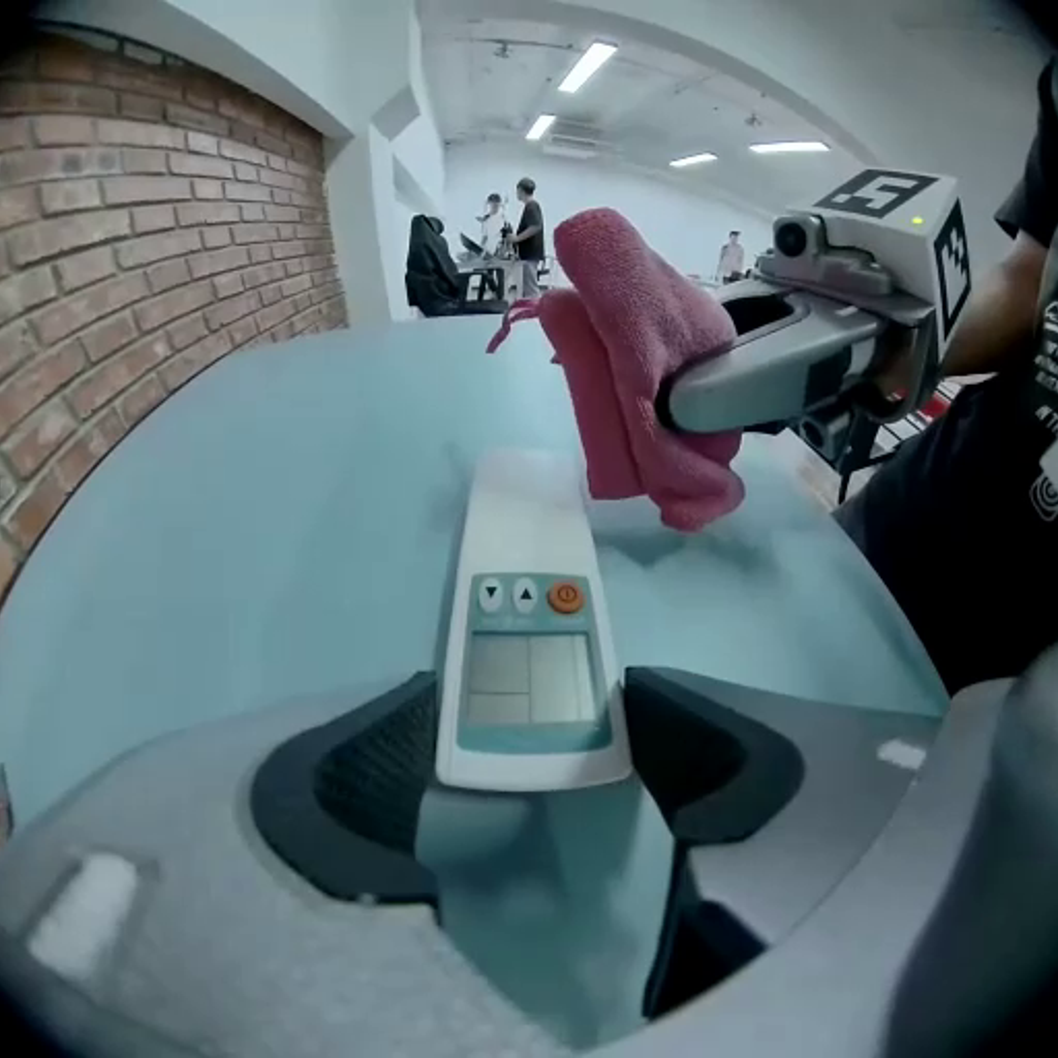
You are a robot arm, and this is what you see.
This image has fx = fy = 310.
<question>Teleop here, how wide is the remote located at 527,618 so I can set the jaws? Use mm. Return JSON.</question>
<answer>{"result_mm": 51}</answer>
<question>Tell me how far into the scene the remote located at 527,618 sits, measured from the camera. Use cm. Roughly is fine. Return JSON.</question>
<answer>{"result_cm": 9}</answer>
